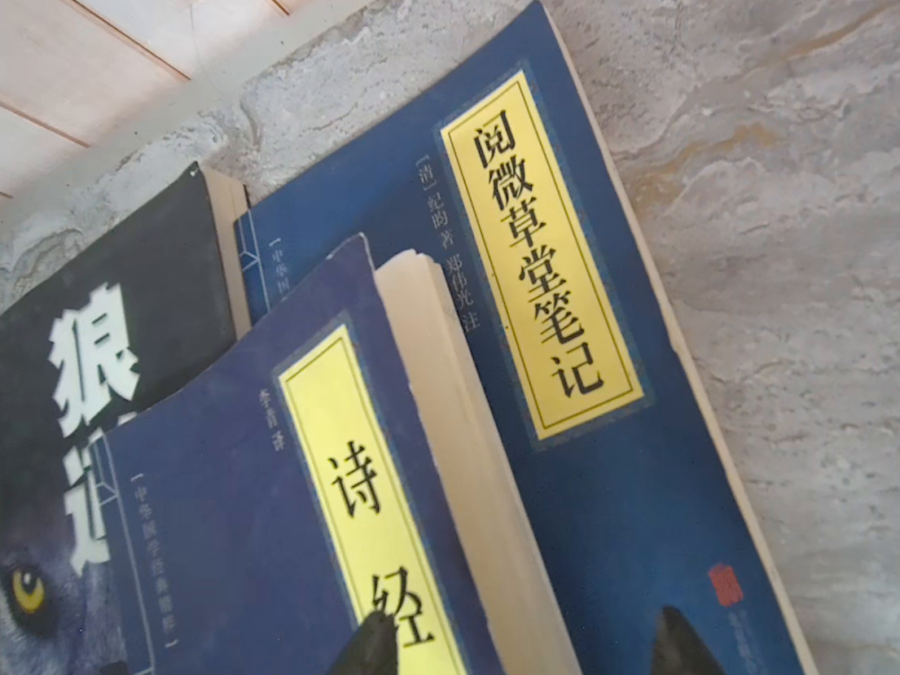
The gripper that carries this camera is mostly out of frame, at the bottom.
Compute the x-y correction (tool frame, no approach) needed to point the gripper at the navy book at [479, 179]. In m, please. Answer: About 0.016 m left and 0.053 m up.
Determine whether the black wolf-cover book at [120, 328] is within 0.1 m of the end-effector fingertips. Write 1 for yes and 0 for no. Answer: 0
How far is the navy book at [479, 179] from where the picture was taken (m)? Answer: It's roughly 0.161 m from the lens.
